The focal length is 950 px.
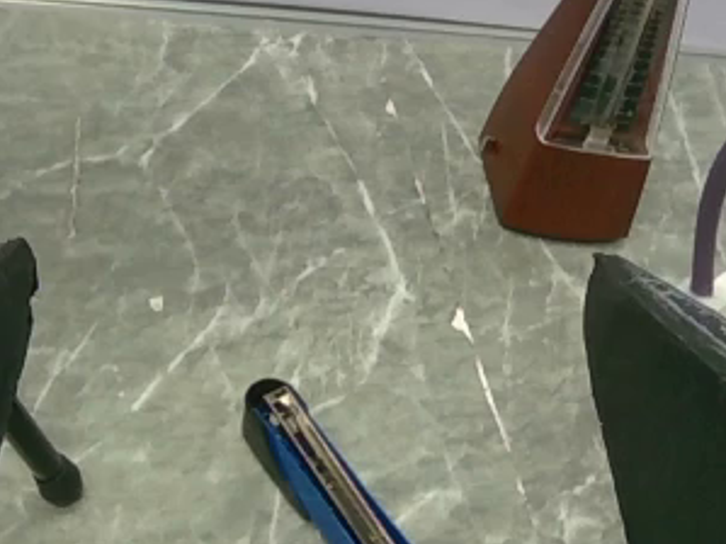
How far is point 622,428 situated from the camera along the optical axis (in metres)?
0.130

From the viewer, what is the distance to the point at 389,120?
0.682 meters

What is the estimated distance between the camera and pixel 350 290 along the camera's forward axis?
1.858 feet

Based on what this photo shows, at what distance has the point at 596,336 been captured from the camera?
14.3cm

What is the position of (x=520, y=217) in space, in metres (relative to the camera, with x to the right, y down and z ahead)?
(0.103, -0.037, 0.625)

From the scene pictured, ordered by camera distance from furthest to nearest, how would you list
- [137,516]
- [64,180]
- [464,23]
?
1. [464,23]
2. [64,180]
3. [137,516]

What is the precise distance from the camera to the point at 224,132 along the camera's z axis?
0.632 m

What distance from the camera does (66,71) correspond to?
0.636 metres

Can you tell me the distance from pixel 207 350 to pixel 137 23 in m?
0.299

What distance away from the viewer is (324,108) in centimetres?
67.5

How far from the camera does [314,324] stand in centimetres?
54.3

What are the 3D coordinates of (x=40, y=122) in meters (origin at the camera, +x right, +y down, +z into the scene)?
(-0.207, -0.096, 0.598)

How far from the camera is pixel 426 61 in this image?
2.438 ft

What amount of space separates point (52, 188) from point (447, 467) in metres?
0.280

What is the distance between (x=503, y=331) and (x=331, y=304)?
0.105 metres

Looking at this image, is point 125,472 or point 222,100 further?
point 222,100

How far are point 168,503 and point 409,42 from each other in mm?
440

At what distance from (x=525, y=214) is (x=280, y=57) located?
0.734ft

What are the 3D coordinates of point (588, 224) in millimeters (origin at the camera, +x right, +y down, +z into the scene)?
(148, -32, 629)

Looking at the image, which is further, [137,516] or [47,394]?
[47,394]

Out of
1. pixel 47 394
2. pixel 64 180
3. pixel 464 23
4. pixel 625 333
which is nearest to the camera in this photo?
pixel 625 333

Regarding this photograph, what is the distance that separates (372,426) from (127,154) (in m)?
0.235

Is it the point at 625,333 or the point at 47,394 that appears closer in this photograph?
the point at 625,333
